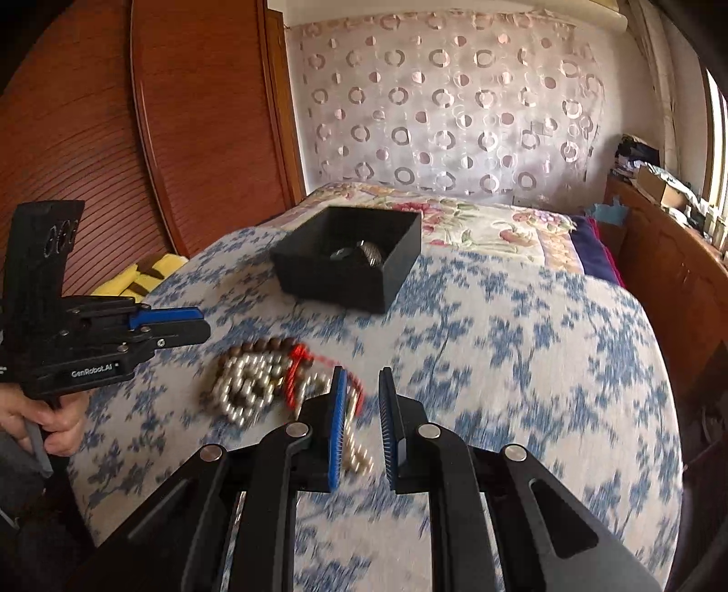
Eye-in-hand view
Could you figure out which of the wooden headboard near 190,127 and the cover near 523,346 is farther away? It would be the wooden headboard.
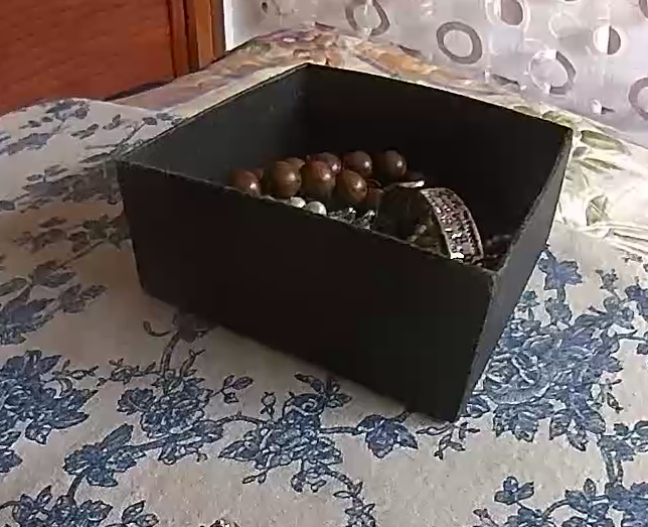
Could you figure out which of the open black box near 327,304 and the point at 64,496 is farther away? It would be the open black box near 327,304.
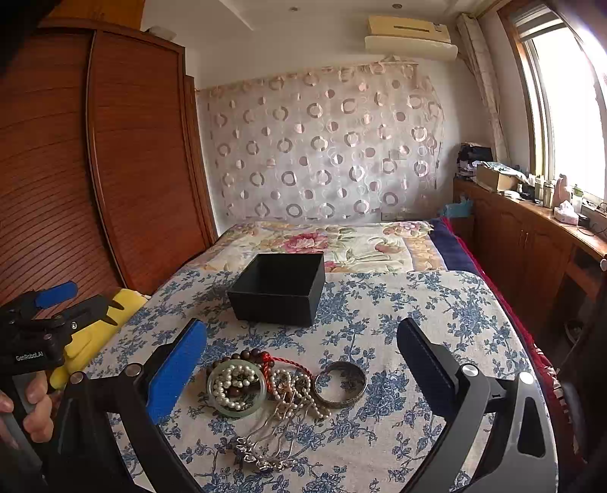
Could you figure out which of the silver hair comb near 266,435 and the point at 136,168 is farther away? It would be the point at 136,168.
